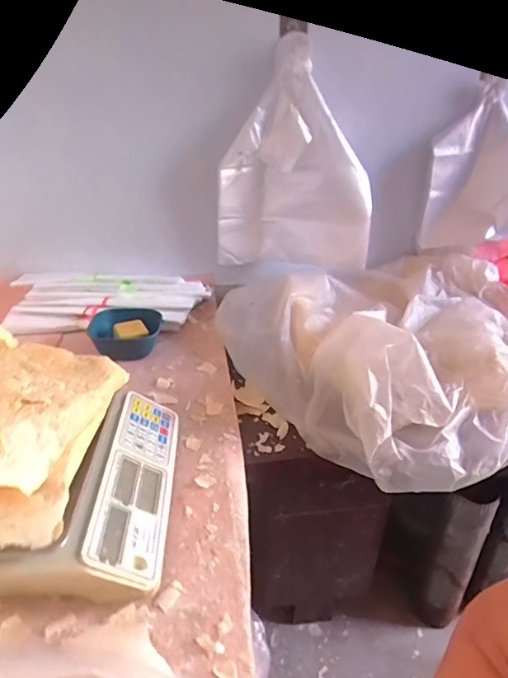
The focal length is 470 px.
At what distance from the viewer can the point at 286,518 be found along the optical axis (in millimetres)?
1037

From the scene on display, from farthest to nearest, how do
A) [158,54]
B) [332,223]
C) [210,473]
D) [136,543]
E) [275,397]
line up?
[332,223], [158,54], [275,397], [210,473], [136,543]

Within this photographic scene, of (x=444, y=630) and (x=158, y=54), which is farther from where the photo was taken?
(x=444, y=630)

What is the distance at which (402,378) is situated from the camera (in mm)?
766

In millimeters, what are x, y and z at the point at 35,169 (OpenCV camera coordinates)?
(-590, -457, 1261)

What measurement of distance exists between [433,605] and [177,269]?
1.177 m

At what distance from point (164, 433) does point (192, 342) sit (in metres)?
0.382

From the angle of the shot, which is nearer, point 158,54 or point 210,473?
point 210,473

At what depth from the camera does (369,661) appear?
3.986 feet

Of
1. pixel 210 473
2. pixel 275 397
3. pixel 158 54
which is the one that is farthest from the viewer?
pixel 158 54

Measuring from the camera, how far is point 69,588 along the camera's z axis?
500 mm

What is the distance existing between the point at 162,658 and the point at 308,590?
2.835ft

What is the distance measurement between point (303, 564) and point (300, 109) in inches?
43.87

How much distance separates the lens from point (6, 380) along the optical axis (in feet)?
1.927

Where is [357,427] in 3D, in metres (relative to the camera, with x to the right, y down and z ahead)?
(0.173, 0.148, 0.783)

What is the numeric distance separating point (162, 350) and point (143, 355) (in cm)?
6.3

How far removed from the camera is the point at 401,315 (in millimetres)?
1029

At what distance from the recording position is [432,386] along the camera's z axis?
0.756 m

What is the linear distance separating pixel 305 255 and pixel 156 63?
579 mm

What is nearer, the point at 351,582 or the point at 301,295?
the point at 301,295

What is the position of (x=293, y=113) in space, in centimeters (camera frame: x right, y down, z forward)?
(9.6, -54.3, 112.5)

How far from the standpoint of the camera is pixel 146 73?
1.081 m

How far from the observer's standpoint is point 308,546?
3.671 feet
